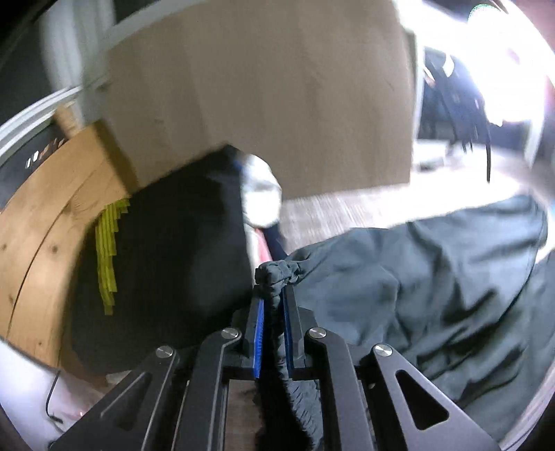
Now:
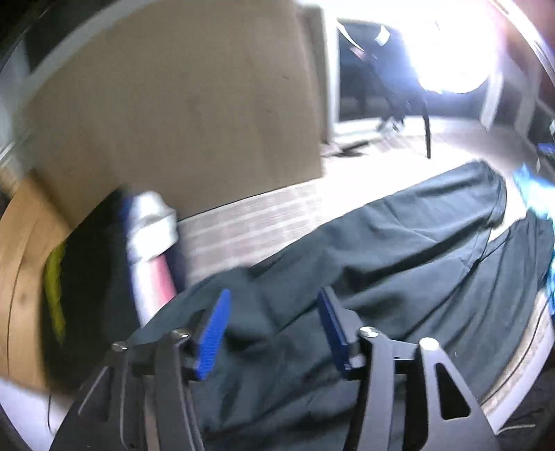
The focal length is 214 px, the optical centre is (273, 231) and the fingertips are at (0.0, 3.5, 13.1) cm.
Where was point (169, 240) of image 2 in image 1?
[276, 214]
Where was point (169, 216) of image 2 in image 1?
[276, 188]
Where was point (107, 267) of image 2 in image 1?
[214, 216]
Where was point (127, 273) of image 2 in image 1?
[240, 228]
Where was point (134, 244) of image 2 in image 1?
[246, 203]
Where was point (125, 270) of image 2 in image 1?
[238, 224]
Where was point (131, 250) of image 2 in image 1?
[244, 207]
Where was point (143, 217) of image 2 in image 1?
[254, 179]
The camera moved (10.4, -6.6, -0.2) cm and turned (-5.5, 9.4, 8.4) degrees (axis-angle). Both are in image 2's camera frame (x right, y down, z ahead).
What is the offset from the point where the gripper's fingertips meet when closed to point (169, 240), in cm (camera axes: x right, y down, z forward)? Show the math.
Same point in image 1: (276, 214)
Lens distortion: too large to triangulate
Depth by eye ≈ 27.9 cm
Right of the camera ≈ -14.8 cm
Down from the camera ≈ 1.3 cm
From the fingertips = (right, down, depth) − fingertips = (-14.8, 1.3, 27.9) − (0.0, 3.5, 13.1) = (-14.8, -2.2, 14.8) cm
If I closed now, would that point be between the fingertips? no
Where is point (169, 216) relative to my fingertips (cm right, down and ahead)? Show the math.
Same point in image 1: (276, 188)
Lens distortion: too large to triangulate
Depth by eye ≈ 29.2 cm
Right of the camera ≈ -15.7 cm
Down from the camera ≈ -2.3 cm
From the fingertips = (right, down, depth) − fingertips = (-15.7, -2.3, 29.2) − (0.0, 3.5, 13.1) = (-15.7, -5.8, 16.1) cm
If I closed now, would that point be between the fingertips? no
